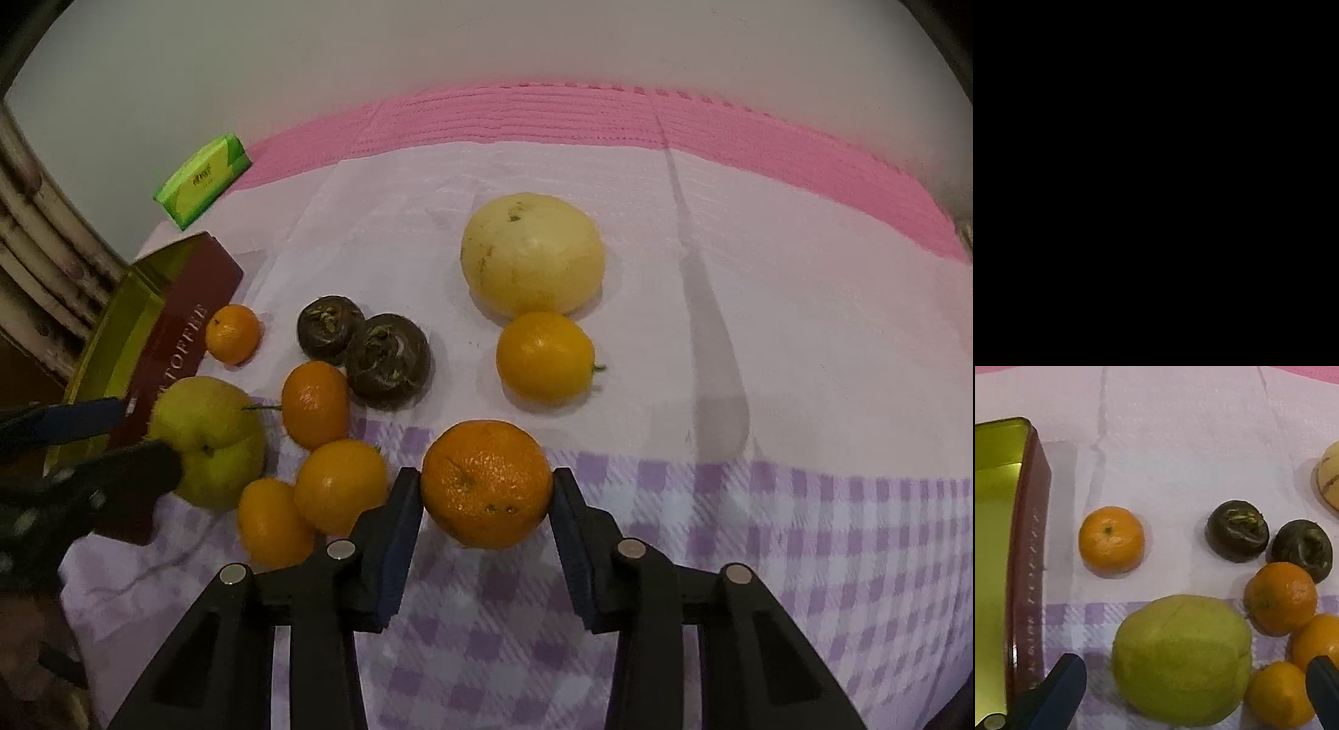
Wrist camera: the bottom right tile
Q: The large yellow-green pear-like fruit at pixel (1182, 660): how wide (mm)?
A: 63 millimeters.
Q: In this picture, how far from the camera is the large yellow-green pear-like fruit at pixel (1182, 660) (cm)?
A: 12.0 centimeters.
